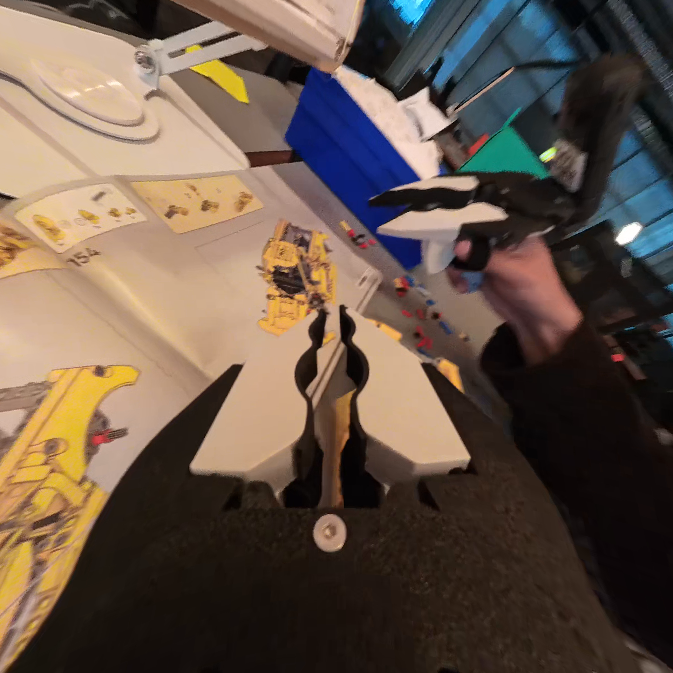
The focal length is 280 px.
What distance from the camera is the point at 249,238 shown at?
25.1cm

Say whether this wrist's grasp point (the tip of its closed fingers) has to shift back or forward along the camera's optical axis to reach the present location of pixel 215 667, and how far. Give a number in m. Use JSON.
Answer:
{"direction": "back", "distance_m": 0.116}

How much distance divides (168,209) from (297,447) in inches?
8.41

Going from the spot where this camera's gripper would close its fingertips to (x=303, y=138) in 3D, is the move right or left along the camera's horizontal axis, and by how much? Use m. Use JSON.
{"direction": "left", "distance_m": 0.046}

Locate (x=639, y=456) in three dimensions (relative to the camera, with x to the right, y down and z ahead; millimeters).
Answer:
(286, 114, 267)

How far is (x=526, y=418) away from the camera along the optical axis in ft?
1.052

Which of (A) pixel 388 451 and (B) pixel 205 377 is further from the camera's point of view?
(B) pixel 205 377

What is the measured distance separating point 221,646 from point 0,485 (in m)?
0.110

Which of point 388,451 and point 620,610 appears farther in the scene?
point 620,610

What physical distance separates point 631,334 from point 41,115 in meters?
4.429

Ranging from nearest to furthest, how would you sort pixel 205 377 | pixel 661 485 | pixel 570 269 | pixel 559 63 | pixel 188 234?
1. pixel 205 377
2. pixel 188 234
3. pixel 661 485
4. pixel 570 269
5. pixel 559 63

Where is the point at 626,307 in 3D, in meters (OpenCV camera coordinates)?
(1.007, -0.099, 0.979)

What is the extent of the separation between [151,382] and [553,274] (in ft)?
1.096

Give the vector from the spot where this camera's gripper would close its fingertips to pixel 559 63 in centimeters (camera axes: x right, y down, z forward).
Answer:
(242.4, -295.1, 292.0)

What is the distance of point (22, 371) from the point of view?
0.342ft

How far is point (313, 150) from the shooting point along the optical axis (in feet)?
1.307

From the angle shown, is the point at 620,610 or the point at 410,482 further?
the point at 620,610

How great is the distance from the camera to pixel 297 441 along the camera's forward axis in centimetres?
6.9

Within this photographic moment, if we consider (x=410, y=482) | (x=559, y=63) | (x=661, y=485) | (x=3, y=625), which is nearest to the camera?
(x=410, y=482)

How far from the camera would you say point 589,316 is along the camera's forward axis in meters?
1.027

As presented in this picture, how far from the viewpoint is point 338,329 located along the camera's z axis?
265 millimetres

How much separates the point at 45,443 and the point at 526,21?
24.791ft

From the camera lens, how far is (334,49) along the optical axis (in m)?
0.213

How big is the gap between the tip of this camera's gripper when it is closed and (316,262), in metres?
0.164

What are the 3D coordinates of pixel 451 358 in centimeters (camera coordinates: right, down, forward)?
(16.1, 3.0, 39.4)

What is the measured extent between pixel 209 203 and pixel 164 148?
0.063 metres

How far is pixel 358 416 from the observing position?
0.077m
